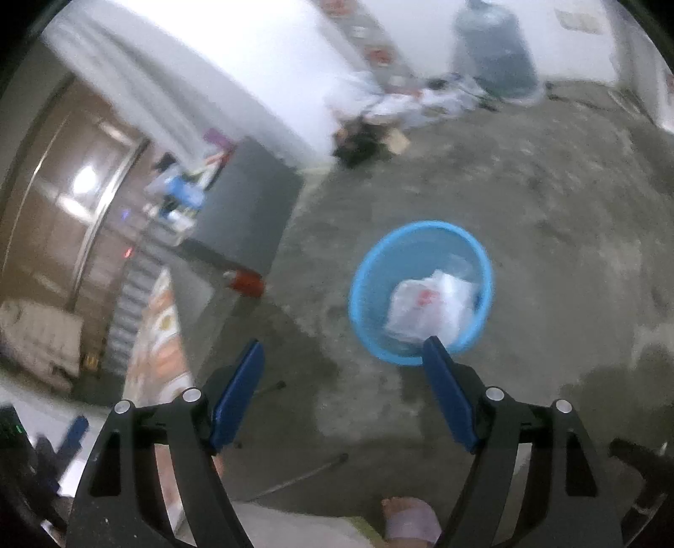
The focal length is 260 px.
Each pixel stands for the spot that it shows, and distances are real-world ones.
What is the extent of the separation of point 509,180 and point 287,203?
91.7 cm

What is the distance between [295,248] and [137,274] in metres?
1.839

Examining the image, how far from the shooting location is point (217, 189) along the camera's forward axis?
2.866ft

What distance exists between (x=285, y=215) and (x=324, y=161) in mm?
314

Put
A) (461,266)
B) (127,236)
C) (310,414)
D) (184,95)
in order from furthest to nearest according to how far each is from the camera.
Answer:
(127,236) > (184,95) > (310,414) > (461,266)

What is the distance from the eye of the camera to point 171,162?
117.4cm

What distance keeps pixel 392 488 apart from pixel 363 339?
1.258 feet

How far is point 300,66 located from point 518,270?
1.178 metres

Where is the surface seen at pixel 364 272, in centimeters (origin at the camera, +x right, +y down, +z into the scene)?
(3.7, -0.7, 47.5)

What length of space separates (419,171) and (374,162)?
229 mm

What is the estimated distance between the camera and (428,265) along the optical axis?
49.5cm

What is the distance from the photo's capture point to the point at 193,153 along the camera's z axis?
1.031 metres

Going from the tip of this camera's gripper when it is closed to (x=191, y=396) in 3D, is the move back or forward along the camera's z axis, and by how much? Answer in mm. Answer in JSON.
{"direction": "back", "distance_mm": 58}

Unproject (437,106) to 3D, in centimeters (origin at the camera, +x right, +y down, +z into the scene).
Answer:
(34.8, -63.2, 76.7)

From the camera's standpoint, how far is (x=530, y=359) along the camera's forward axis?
15.64 inches

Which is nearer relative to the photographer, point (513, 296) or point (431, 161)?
point (513, 296)

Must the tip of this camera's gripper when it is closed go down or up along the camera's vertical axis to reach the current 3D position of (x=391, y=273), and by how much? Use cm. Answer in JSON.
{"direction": "up", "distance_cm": 4.1}

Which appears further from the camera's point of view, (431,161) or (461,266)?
(431,161)

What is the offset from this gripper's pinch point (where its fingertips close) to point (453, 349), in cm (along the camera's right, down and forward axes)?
(15.2, 6.6, 20.1)

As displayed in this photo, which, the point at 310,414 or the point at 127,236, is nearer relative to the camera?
the point at 310,414

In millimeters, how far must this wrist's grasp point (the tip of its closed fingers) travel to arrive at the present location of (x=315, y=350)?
639

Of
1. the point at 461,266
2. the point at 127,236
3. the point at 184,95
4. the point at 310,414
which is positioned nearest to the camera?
the point at 461,266

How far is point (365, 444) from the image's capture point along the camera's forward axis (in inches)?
20.59

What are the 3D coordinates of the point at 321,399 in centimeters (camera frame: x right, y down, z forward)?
(-6.2, 33.7, 64.9)

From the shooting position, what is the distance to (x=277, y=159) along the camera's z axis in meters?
1.093

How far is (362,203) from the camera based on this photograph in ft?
2.877

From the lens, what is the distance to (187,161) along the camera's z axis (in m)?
1.025
